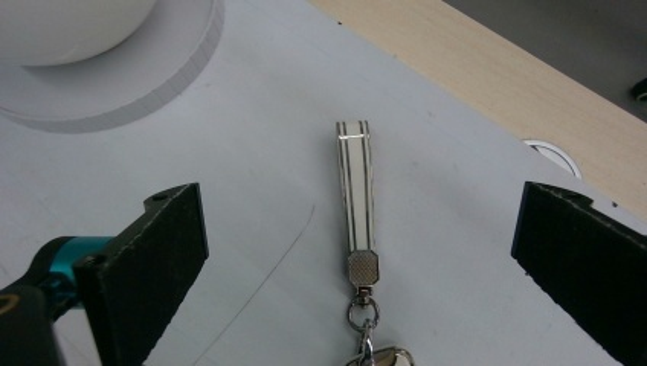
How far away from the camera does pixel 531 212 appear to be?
88 mm

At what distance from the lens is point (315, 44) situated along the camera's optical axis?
0.720ft

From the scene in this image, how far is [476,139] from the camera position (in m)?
0.20

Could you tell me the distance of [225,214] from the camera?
0.18 m

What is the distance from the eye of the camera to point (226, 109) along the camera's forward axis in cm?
20.5

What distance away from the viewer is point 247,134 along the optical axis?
7.86 inches

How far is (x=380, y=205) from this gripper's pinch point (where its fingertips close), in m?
0.08

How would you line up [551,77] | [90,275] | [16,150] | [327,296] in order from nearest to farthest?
1. [90,275]
2. [327,296]
3. [16,150]
4. [551,77]

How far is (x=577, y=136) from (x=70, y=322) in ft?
1.04

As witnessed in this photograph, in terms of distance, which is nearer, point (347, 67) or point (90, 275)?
point (90, 275)

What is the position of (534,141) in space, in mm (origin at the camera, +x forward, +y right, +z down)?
(216, 139, -27)

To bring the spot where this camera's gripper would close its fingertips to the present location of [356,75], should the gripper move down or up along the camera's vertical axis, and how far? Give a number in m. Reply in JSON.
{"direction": "up", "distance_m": 0.075}

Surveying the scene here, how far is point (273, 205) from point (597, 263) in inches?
5.72

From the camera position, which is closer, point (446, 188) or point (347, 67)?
point (446, 188)

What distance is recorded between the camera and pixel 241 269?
0.579ft

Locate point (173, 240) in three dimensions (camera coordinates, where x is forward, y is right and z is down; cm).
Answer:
(7.5, -3.4, 1.3)

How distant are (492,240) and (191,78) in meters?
0.20

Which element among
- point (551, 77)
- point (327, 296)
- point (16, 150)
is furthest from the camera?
point (551, 77)

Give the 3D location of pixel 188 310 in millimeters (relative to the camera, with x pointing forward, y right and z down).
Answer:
(170, -69, 66)

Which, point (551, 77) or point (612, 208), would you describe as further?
point (551, 77)

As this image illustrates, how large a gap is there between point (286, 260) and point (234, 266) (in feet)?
0.09

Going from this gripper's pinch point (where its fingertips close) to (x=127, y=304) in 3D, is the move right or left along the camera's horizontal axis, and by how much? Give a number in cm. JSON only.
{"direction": "left", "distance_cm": 4.4}

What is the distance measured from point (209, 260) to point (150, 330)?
11.6 cm

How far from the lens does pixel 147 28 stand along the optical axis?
0.20 metres

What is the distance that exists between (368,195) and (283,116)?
7.2 centimetres

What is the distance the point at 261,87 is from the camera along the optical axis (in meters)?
0.21

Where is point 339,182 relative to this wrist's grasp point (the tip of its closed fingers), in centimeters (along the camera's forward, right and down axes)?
(7.9, 0.0, -0.7)
